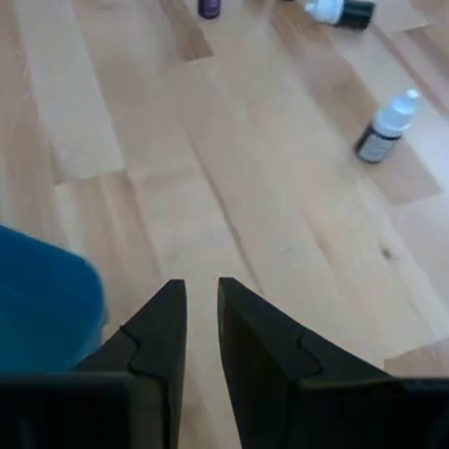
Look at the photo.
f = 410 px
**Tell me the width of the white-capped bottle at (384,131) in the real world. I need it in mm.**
18 millimeters.

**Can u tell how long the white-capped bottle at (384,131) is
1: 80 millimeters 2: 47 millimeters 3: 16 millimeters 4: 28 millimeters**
2

